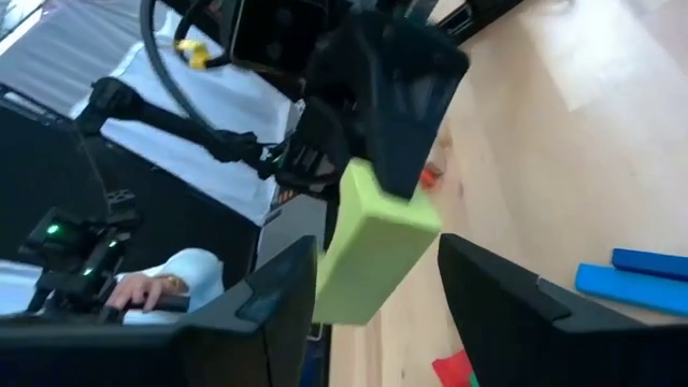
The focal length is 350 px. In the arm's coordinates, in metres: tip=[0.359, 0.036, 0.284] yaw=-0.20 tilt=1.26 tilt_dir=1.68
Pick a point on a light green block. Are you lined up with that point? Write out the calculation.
Light green block: at (388, 229)
Spot straight below the gripper: (376, 250)
Offset right in the image: about 0.005 m
Offset up in the image: about 0.005 m
Image right, in the arm's axes = (cos(yaw), sin(yaw)) = (cos(-0.20), sin(-0.20)) = (0.980, -0.199)
Image up, in the arm's axes = (-sin(yaw), cos(yaw)) = (0.199, 0.980)
Move = offset right * image right + offset up * image up = 0.005 * (0.980, -0.199) + 0.005 * (0.199, 0.980) = (0.006, 0.004) m
Target = tip + move = (0.359, 0.036) + (0.006, 0.004) = (0.365, 0.040) m
Distance to move = sqrt(0.006^2 + 0.004^2) = 0.007 m
Lined up (within 0.02 m)? 0.007 < 0.02, so yes
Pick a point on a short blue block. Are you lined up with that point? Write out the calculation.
Short blue block: at (643, 290)
Spot straight below the gripper: (376, 250)
Offset right in the image: about 0.053 m
Offset up in the image: about 0.070 m, ignoring height (the point only appears below the landing spot because of the viewpoint)
Image right, in the arm's axes = (cos(yaw), sin(yaw)) = (cos(-0.20), sin(-0.20)) = (0.980, -0.199)
Image up, in the arm's axes = (-sin(yaw), cos(yaw)) = (0.199, 0.980)
Move = offset right * image right + offset up * image up = 0.053 * (0.980, -0.199) + 0.070 * (0.199, 0.980) = (0.066, 0.058) m
Target = tip + move = (0.359, 0.036) + (0.066, 0.058) = (0.425, 0.094) m
Distance to move = sqrt(0.066^2 + 0.058^2) = 0.088 m
Lined up (within 0.02 m)? 0.088 >= 0.02, so no
